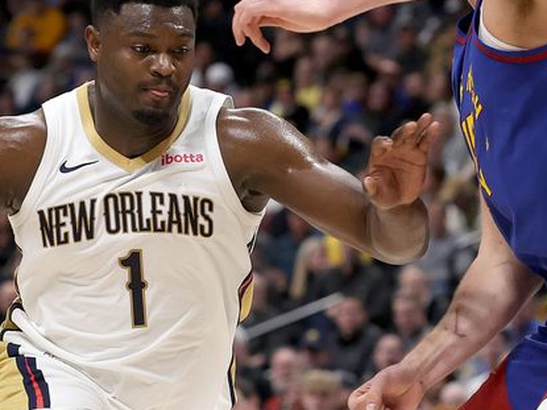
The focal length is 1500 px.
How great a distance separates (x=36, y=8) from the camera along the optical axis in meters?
18.8

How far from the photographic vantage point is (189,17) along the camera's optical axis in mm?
4885

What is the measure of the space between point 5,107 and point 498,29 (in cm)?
1308

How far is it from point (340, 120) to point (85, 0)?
6.17m

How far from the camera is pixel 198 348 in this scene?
4964 millimetres

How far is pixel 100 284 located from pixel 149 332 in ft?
0.74

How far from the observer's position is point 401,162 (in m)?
4.29

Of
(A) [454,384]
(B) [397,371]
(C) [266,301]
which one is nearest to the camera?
(B) [397,371]

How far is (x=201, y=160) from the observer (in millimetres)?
4994

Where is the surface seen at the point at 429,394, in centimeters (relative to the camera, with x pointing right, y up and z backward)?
(105, -128, -1015)

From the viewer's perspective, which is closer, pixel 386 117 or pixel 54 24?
pixel 386 117

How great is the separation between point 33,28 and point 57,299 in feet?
46.2

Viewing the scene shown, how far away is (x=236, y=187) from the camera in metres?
5.00

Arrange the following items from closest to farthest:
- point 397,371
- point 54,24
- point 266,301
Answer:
point 397,371 → point 266,301 → point 54,24

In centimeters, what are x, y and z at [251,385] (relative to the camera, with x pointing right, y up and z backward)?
(-14, -113, -947)

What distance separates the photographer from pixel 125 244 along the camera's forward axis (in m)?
4.87

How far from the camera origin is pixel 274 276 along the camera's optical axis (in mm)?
12456

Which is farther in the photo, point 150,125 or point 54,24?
point 54,24

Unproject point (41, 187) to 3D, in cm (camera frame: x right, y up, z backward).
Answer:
(-76, 6, -494)

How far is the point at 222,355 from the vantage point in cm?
506

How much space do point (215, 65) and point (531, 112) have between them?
12.0 meters

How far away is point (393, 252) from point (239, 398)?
477 cm

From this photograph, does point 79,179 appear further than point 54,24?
No
